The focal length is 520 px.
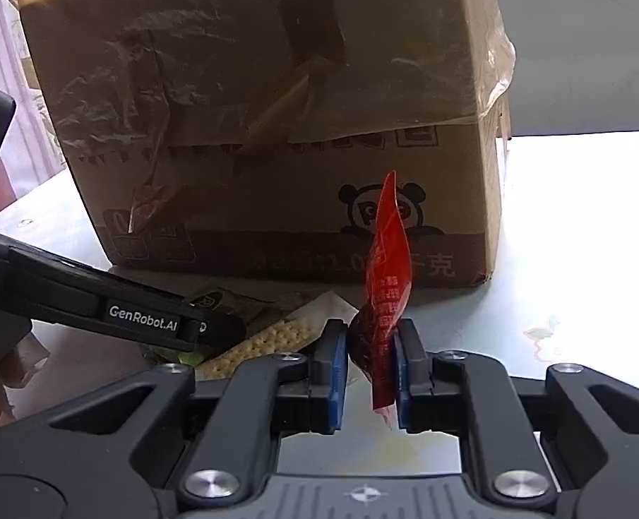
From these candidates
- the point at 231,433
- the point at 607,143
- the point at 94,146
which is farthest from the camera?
the point at 607,143

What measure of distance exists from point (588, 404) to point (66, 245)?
1.586 ft

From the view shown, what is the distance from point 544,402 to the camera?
8.7 centimetres

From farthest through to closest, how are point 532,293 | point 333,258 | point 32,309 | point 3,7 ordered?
point 3,7 > point 333,258 > point 532,293 > point 32,309

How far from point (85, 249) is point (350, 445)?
13.07 inches

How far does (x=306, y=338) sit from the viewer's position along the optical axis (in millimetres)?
244

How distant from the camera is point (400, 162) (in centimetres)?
25.1

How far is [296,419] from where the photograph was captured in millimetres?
97

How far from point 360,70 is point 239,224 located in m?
0.126

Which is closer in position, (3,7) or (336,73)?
(336,73)

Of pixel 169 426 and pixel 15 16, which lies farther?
pixel 15 16

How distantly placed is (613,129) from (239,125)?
1488 mm

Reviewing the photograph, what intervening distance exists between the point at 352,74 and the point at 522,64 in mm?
1340

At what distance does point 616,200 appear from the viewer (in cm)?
31.3

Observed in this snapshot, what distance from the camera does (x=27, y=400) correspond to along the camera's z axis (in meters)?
0.281

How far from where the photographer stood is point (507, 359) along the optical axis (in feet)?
0.757

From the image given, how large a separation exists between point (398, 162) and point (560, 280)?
110 millimetres

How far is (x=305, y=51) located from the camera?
0.233m

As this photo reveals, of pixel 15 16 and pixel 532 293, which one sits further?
pixel 15 16

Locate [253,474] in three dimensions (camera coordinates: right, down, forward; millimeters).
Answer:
(-9, 28, 64)

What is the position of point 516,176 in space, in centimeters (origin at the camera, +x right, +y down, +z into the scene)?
(14.8, -6.1, 37.5)

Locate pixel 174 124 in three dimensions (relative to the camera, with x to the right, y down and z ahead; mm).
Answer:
(-83, -75, 286)

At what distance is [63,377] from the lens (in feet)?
0.964
